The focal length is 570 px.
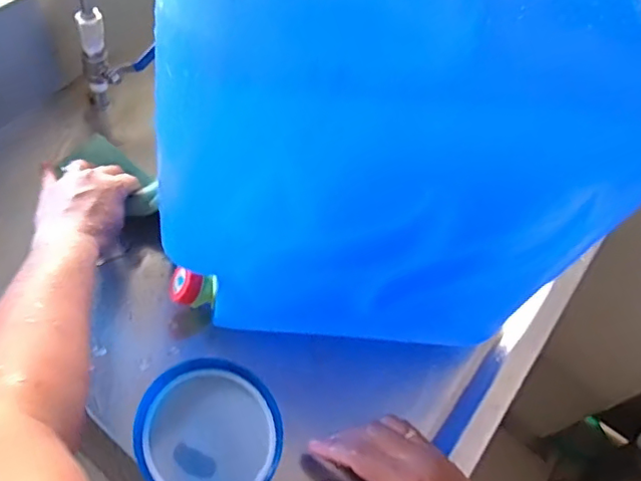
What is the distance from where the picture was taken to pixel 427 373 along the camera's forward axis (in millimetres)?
581

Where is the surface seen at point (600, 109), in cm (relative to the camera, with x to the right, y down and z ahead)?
(13.8, -6.7, 31.8)

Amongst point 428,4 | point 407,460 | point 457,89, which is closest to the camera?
point 428,4

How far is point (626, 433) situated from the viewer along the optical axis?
5.041 feet

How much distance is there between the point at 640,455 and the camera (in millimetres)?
1259

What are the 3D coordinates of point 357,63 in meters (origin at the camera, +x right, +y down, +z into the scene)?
(0.016, -0.083, 0.271)

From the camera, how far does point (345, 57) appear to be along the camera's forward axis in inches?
10.57

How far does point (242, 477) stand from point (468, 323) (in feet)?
0.762

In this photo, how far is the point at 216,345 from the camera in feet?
1.771

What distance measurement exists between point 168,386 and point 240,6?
0.358m

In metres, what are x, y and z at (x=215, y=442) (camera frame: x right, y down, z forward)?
(-0.094, 0.174, 0.496)

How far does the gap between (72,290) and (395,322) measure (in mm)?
268

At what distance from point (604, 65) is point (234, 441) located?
387 millimetres

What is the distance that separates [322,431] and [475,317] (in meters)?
0.173

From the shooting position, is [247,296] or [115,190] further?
[115,190]

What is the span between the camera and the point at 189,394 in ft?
1.664

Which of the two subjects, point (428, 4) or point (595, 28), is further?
point (595, 28)

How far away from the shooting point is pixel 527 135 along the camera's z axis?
32.2 cm

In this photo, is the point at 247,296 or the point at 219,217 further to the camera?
the point at 247,296

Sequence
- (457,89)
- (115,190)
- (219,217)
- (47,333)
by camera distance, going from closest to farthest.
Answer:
(457,89) → (47,333) → (219,217) → (115,190)

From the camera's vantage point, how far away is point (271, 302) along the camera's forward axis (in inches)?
18.28

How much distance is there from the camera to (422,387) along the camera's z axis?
57.6cm

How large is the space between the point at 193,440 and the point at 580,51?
40.2 centimetres
